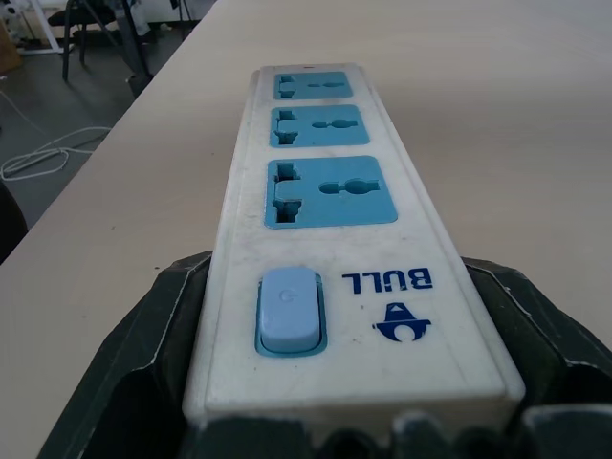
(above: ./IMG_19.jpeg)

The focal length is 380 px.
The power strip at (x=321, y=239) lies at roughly 84 millimetres from the camera.
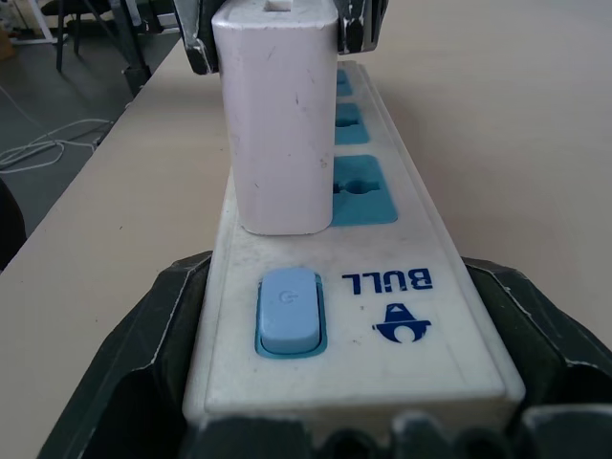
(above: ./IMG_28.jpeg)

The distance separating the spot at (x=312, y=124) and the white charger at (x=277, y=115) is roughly 7 millimetres.
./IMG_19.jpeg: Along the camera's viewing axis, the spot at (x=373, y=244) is 82 millimetres out.
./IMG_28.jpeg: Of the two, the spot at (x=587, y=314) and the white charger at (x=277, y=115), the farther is the spot at (x=587, y=314).
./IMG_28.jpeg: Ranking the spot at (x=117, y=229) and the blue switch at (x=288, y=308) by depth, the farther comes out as the spot at (x=117, y=229).
